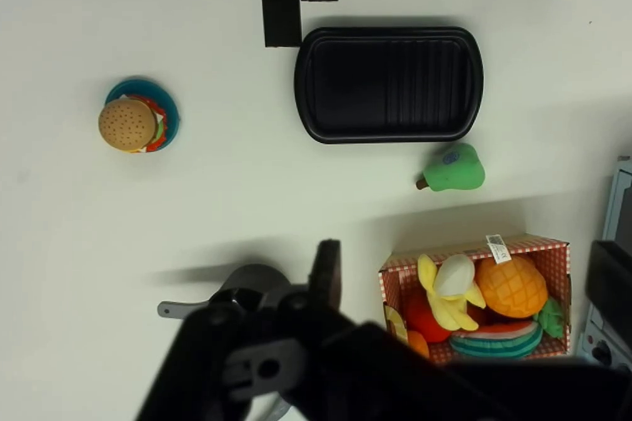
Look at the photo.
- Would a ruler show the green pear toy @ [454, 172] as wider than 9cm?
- no
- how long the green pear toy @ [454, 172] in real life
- 8.0cm
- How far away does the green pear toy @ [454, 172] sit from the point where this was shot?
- 63.9cm
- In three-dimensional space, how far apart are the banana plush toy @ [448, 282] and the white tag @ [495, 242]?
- 8.6cm
